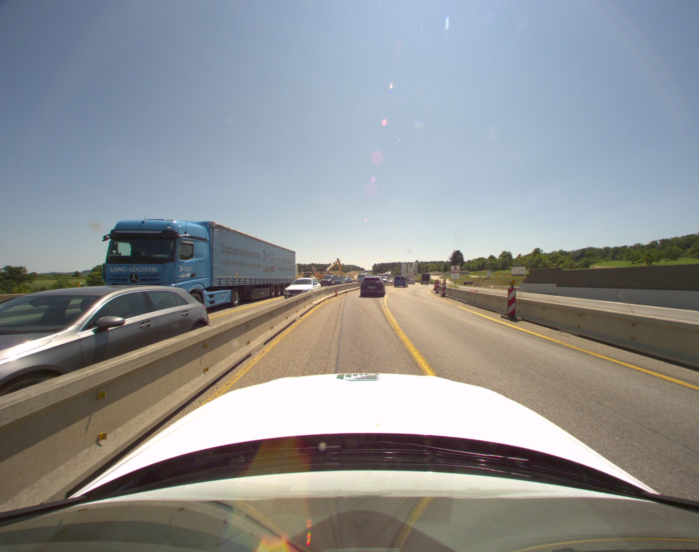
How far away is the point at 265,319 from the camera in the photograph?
239 inches

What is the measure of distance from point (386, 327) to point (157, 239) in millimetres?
8634

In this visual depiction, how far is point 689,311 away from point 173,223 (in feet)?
142

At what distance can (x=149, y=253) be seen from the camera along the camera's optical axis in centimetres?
924

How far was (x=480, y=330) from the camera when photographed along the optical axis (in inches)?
296

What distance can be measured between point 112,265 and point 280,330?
22.9ft

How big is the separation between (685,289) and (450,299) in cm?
3331

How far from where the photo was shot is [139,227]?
9366mm

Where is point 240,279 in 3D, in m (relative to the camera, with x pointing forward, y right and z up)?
(14.29, -6.22, -0.24)

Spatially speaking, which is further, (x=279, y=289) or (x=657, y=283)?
(x=657, y=283)

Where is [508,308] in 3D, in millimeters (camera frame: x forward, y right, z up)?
(10038, 5922, -1298)

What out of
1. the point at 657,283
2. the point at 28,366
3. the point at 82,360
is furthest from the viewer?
the point at 657,283

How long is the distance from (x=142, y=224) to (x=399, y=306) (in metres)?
11.2

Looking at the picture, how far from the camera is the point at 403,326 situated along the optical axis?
7.88 metres

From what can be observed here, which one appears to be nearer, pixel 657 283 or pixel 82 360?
pixel 82 360

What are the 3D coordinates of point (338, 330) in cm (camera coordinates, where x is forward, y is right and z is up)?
(729, -45, -154)

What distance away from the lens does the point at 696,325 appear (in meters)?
4.56

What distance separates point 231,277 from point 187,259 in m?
3.36

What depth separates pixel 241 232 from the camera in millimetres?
14415

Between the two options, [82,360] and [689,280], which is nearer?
[82,360]

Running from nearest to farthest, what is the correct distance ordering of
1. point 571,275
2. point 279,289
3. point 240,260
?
point 240,260, point 279,289, point 571,275

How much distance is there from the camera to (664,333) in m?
5.12

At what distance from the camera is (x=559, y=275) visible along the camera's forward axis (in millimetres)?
48743
